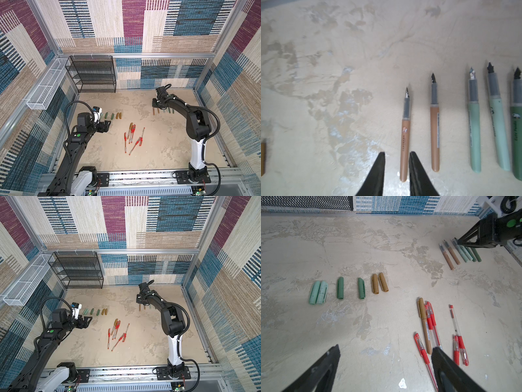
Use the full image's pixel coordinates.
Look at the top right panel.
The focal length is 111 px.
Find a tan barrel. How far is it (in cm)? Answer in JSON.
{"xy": [405, 136], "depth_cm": 15.7}
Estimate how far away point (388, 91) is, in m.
0.17
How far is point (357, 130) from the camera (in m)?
0.18
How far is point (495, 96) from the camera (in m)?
0.13
